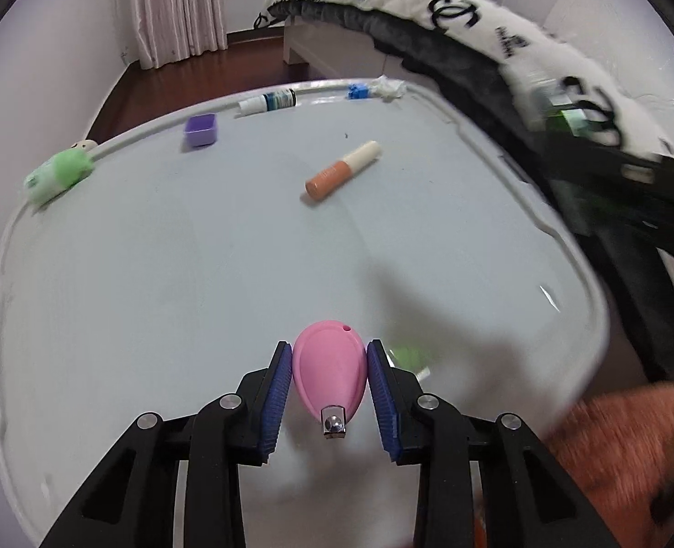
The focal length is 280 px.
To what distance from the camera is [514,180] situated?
0.855 feet

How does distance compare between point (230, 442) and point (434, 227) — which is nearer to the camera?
point (230, 442)

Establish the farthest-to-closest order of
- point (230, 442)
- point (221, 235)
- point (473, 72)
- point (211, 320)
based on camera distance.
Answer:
1. point (473, 72)
2. point (221, 235)
3. point (211, 320)
4. point (230, 442)

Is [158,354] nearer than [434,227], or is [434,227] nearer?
[158,354]

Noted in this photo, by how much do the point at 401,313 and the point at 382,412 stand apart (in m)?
0.104

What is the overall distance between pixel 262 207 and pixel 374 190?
0.093 meters

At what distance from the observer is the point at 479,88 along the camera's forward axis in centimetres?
29.3

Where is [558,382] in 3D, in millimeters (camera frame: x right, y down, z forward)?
(181, 86, 163)

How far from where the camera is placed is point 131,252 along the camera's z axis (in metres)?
0.176

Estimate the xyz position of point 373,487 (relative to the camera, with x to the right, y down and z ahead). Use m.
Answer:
(0.022, 0.121, 0.125)

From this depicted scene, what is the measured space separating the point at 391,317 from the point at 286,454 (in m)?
0.106

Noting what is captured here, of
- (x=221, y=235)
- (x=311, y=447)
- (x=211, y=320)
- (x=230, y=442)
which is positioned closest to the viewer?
(x=230, y=442)

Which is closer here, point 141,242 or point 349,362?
point 349,362

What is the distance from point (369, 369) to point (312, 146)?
21.8 cm

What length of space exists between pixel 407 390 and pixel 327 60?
1.080 metres

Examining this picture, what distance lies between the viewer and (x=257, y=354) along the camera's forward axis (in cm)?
15.6

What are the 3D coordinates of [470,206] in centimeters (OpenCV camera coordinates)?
(12.6, -6.5, 23.8)

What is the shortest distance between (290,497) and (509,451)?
0.411 ft

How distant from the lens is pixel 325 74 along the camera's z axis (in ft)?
2.794

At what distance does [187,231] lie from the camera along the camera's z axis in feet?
0.625

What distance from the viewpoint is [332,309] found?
17.5 cm

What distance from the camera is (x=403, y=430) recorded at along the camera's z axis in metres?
0.066

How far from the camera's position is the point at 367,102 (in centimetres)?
30.5
